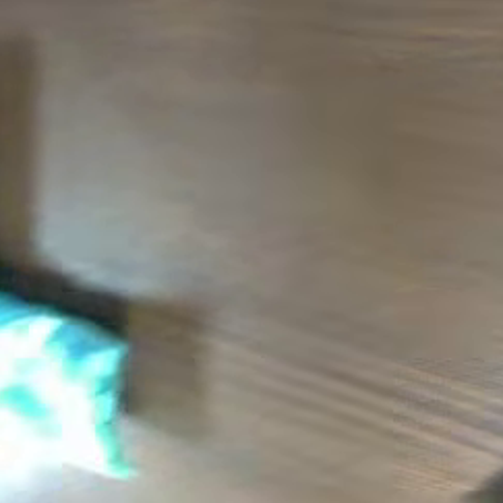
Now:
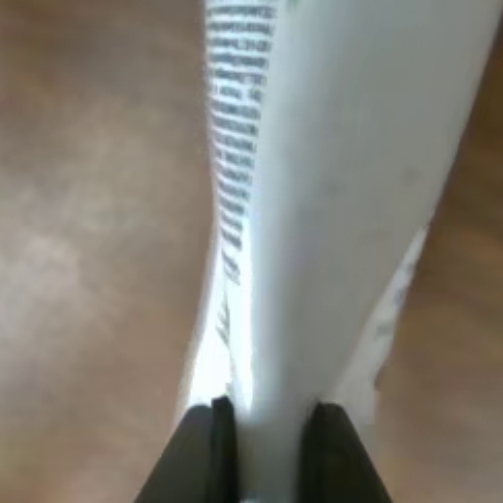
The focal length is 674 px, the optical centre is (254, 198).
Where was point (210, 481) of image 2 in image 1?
on the gripper
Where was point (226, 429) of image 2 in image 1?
on the gripper
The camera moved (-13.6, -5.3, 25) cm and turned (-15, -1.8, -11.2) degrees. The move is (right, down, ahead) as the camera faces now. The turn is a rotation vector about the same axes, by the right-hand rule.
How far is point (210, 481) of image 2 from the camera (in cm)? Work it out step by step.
In image 1: it moves with the camera, so can't triangulate
Estimated depth ~ 7.2 cm
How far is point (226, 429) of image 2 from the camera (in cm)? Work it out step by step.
In image 1: it moves with the camera, so can't triangulate
Estimated depth ~ 8.8 cm
